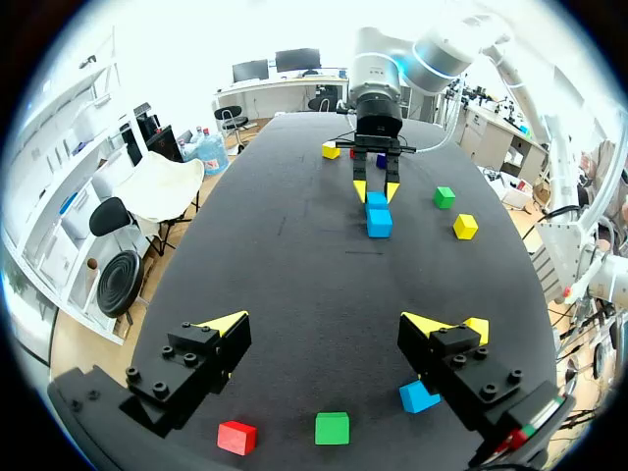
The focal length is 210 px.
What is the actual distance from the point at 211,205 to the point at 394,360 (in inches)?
15.77

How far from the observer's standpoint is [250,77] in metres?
2.259

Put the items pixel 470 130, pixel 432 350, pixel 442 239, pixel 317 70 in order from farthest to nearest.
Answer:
1. pixel 317 70
2. pixel 470 130
3. pixel 442 239
4. pixel 432 350

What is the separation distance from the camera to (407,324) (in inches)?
3.50

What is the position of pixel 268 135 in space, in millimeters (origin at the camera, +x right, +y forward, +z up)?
(-173, 576, 326)

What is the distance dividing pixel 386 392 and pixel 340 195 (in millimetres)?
315

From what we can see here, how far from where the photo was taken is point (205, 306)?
0.762 ft

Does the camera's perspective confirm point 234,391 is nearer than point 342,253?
Yes

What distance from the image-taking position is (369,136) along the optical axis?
0.929ft

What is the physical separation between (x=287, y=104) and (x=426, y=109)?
2071 mm

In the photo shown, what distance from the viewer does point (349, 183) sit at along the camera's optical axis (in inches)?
15.43

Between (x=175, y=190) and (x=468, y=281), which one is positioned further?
(x=175, y=190)

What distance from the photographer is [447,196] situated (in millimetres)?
322

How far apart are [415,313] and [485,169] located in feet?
7.072

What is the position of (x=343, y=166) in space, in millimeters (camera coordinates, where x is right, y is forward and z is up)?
(45, 433, 161)

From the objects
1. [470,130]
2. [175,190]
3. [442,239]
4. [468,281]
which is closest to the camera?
[468,281]

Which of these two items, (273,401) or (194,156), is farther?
(194,156)

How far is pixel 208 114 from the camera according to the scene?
6.756 ft

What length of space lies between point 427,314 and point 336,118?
70.1 cm

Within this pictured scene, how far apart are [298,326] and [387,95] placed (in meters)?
0.334

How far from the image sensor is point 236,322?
0.295 feet

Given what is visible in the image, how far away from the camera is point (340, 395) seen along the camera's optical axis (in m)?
0.169

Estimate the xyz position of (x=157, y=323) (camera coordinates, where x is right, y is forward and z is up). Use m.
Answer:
(-0.239, 0.207, -0.120)
